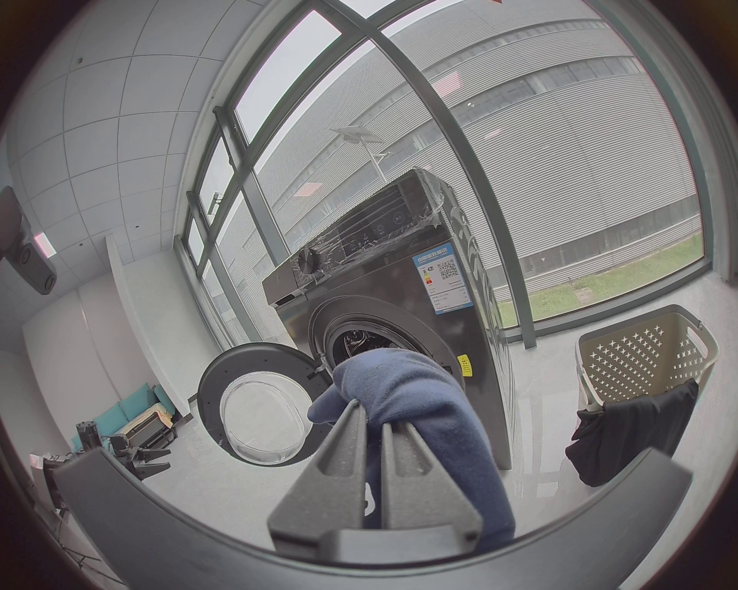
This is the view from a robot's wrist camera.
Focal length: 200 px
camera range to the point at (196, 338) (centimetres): 285.6
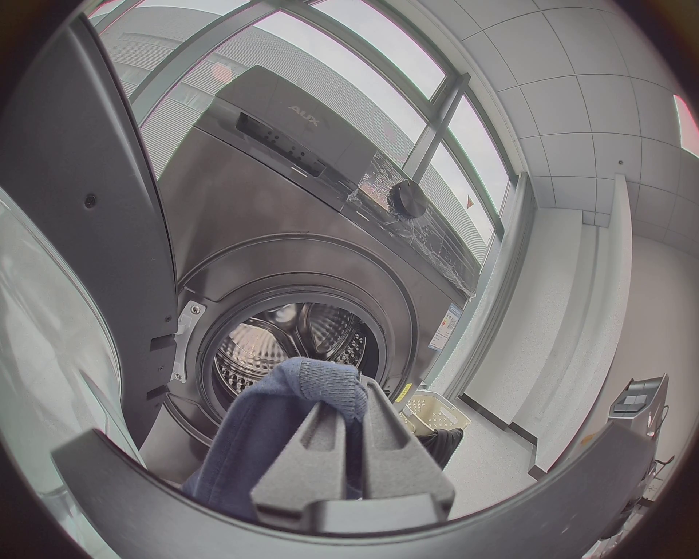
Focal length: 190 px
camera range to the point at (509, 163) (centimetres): 171.4
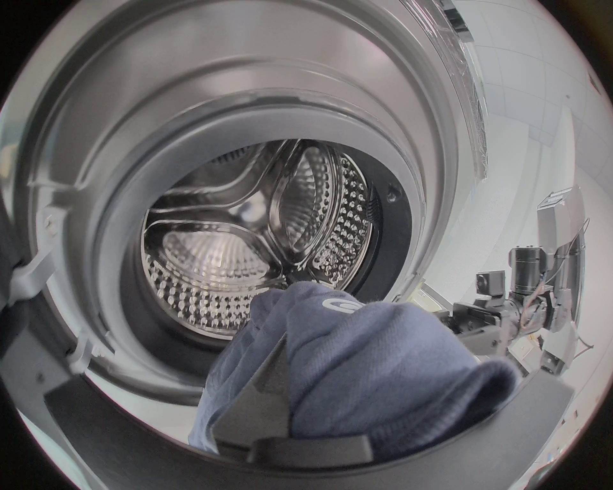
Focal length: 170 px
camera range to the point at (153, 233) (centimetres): 28.2
